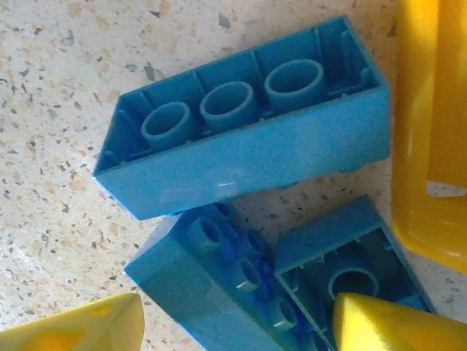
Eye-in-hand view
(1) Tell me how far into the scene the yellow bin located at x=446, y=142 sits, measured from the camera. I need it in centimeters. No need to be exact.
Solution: 6 centimeters
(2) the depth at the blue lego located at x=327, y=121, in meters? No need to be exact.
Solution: 0.06 meters
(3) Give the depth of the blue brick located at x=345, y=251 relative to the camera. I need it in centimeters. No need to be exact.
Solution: 9 centimeters
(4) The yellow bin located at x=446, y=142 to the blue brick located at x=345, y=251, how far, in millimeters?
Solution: 40 millimeters
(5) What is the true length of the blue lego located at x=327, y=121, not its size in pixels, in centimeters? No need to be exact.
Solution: 6 centimeters
